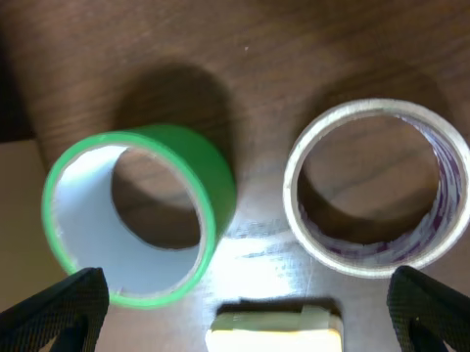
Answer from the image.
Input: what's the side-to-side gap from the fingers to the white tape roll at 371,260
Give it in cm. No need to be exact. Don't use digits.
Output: right seven centimetres
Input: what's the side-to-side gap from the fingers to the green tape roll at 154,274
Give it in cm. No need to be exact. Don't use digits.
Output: left five centimetres
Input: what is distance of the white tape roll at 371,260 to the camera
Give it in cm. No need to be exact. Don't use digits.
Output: seventeen centimetres
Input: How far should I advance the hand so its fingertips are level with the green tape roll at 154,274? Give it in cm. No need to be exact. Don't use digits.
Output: seven centimetres
